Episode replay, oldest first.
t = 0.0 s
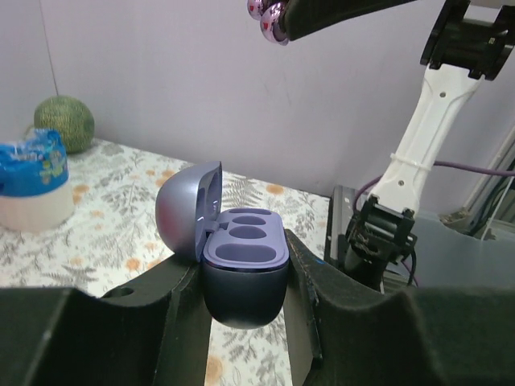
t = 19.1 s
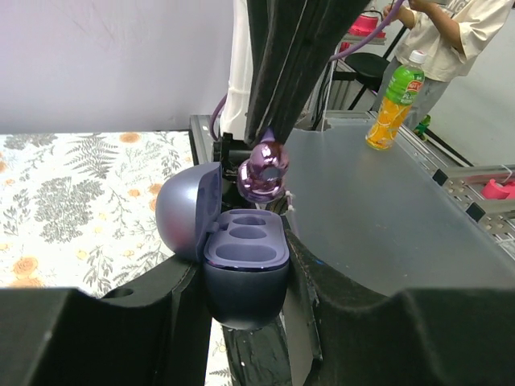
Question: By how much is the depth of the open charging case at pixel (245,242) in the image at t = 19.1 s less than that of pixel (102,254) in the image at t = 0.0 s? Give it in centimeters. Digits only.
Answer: 37.3

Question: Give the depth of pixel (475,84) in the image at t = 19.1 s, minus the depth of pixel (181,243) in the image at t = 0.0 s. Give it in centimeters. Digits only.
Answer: 194.7

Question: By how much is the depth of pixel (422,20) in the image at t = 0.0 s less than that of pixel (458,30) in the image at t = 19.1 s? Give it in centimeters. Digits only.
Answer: 58.1

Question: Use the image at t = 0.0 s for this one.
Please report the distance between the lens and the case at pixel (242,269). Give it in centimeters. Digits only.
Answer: 8.7

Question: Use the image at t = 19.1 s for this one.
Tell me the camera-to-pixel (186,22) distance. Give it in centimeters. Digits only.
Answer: 60.5

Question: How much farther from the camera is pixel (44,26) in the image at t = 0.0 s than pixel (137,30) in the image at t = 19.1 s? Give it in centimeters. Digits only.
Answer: 13.1

